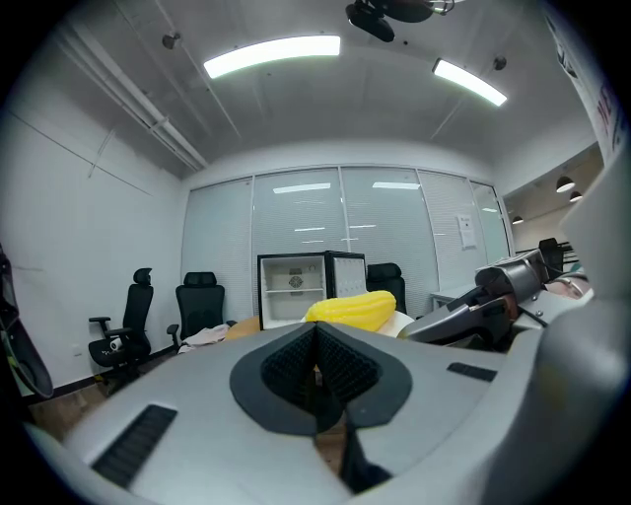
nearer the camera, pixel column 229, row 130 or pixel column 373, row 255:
Pixel column 373, row 255.
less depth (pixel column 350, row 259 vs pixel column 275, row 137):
Pixel column 350, row 259.
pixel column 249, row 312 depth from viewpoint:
144 cm.
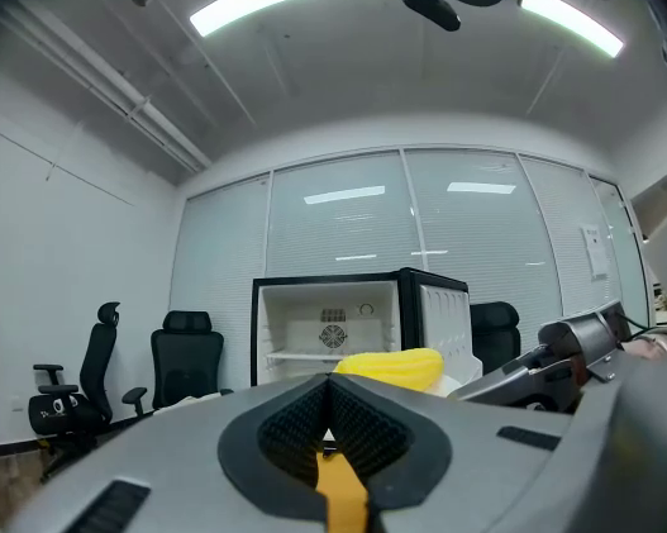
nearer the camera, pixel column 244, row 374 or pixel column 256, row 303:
Pixel column 256, row 303.
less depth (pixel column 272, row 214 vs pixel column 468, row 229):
Pixel column 468, row 229.
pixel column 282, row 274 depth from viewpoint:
127 cm.
